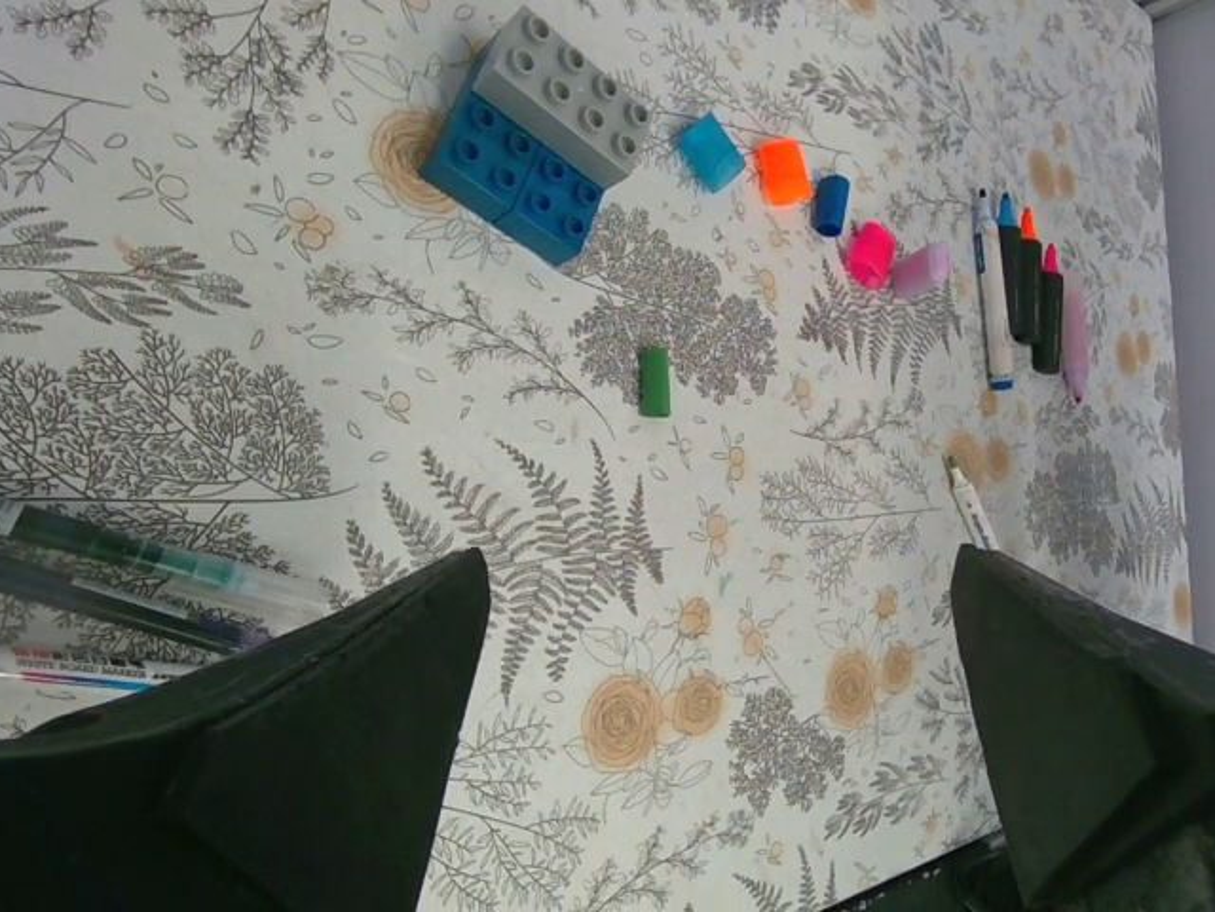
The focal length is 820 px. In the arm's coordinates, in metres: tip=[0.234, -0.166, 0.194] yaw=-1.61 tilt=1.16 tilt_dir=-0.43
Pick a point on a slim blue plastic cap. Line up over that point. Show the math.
Slim blue plastic cap: pixel (714, 160)
Going straight down, the gripper lands at: (377, 570)
Offset right in the picture ≈ 0.138 m
Offset up in the picture ≈ 0.196 m
Picture right, in the arm's axes = (cos(yaw), sin(yaw)) = (cos(-1.61), sin(-1.61)) = (-0.039, -0.999)
Picture up, in the arm's axes = (-sin(yaw), cos(yaw)) = (0.999, -0.039)
Move = offset right * picture right + offset up * picture up = 0.138 * (-0.039, -0.999) + 0.196 * (0.999, -0.039) = (0.190, -0.146) m
New position = tip + move = (0.234, -0.166) + (0.190, -0.146) = (0.424, -0.312) m
Length of the move = sqrt(0.190^2 + (-0.146)^2) = 0.240 m
Lined up already (within 0.02 m)? 0.240 >= 0.02, so no
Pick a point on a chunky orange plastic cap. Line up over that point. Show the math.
Chunky orange plastic cap: pixel (786, 185)
Going straight down, the gripper lands at: (377, 570)
Offset right in the picture ≈ 0.189 m
Offset up in the picture ≈ 0.202 m
Picture right, in the arm's axes = (cos(yaw), sin(yaw)) = (cos(-1.61), sin(-1.61)) = (-0.039, -0.999)
Picture up, in the arm's axes = (-sin(yaw), cos(yaw)) = (0.999, -0.039)
Move = offset right * picture right + offset up * picture up = 0.189 * (-0.039, -0.999) + 0.202 * (0.999, -0.039) = (0.194, -0.197) m
New position = tip + move = (0.234, -0.166) + (0.194, -0.197) = (0.428, -0.363) m
Length of the move = sqrt(0.194^2 + (-0.197)^2) = 0.276 m
Lined up already (within 0.02 m)? 0.276 >= 0.02, so no
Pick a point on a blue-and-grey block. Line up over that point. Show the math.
Blue-and-grey block: pixel (536, 76)
Going straight down, the gripper lands at: (377, 570)
Offset right in the picture ≈ 0.031 m
Offset up in the picture ≈ 0.179 m
Picture right, in the arm's axes = (cos(yaw), sin(yaw)) = (cos(-1.61), sin(-1.61)) = (-0.039, -0.999)
Picture up, in the arm's axes = (-sin(yaw), cos(yaw)) = (0.999, -0.039)
Move = offset right * picture right + offset up * picture up = 0.031 * (-0.039, -0.999) + 0.179 * (0.999, -0.039) = (0.178, -0.038) m
New position = tip + move = (0.234, -0.166) + (0.178, -0.038) = (0.412, -0.204) m
Length of the move = sqrt(0.178^2 + (-0.038)^2) = 0.182 m
Lined up already (within 0.02 m)? 0.182 >= 0.02, so no
